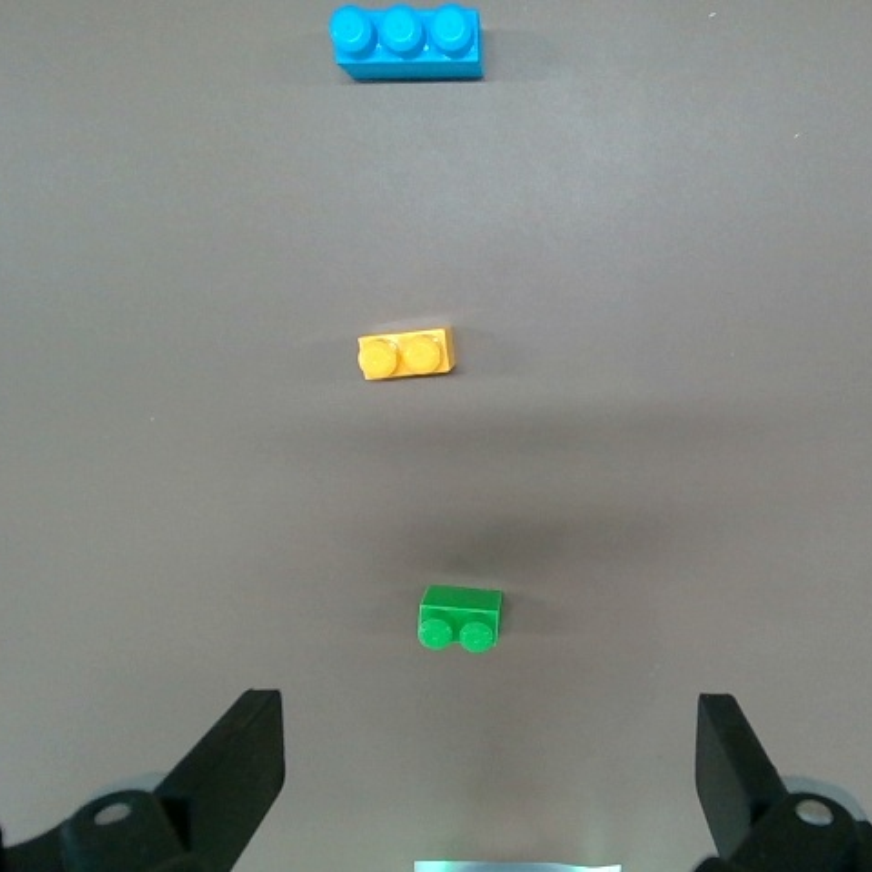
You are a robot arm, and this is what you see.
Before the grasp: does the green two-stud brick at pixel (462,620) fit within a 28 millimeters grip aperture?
no

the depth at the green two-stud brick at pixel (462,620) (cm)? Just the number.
55.1

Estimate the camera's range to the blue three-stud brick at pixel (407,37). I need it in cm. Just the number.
43.6

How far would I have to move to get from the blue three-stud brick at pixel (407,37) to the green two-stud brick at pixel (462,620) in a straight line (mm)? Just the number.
409

